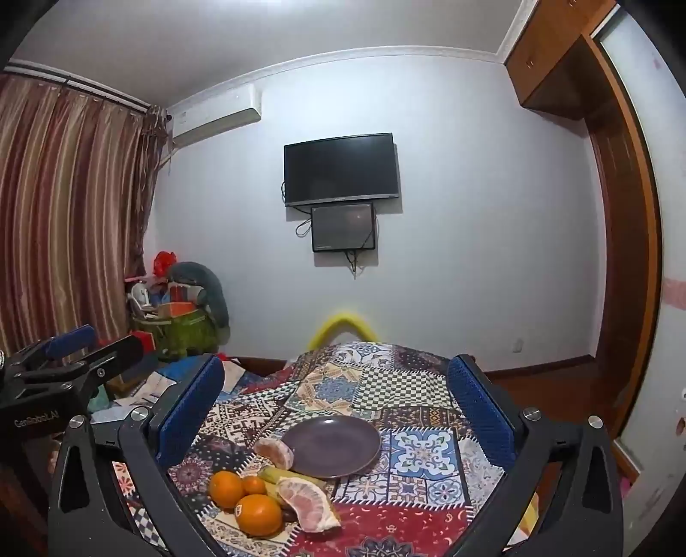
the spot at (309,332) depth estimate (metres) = 1.80
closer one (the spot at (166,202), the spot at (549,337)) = spot at (549,337)
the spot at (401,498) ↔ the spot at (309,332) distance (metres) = 1.52
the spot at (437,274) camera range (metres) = 1.60
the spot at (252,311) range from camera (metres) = 1.86
